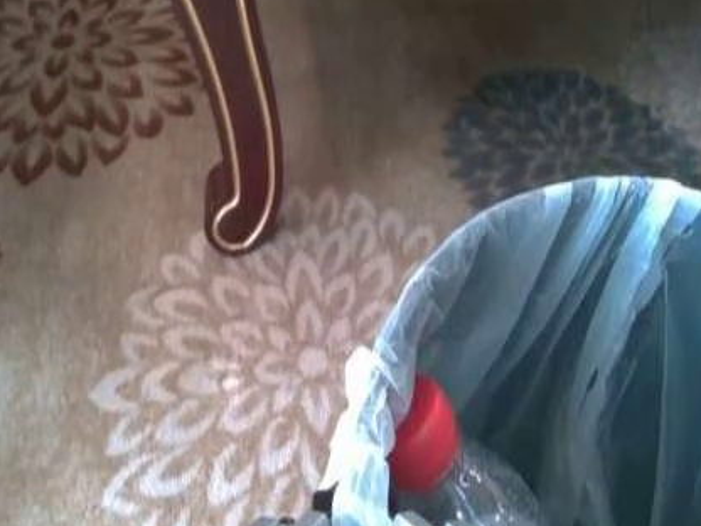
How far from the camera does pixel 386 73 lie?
36.11 inches

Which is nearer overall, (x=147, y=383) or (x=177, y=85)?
(x=147, y=383)

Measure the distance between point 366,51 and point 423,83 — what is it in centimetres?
11.6

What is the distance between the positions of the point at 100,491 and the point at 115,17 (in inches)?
28.41

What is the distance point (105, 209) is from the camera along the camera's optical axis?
0.700m

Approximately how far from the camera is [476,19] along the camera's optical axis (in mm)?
1027

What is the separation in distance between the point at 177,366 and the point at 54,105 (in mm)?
466

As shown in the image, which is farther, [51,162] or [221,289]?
[51,162]

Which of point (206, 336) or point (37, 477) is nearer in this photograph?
point (37, 477)

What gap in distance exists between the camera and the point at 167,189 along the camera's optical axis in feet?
2.386

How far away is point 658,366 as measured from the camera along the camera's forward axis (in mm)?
263

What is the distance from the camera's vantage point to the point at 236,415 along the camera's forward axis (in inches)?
20.77

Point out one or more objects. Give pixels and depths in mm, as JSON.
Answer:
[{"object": "red cap", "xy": [422, 434], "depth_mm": 214}, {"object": "carved table leg", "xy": [241, 100], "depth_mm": 595}, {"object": "bag", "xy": [654, 351], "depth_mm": 262}]

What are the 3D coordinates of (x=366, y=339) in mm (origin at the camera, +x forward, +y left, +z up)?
(600, -17, -64)

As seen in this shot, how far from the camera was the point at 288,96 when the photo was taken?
87.1cm

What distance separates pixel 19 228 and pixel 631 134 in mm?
870

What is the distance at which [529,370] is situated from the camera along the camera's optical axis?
27.8 centimetres

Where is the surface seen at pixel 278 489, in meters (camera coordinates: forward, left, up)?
(0.488, 0.066, -0.156)
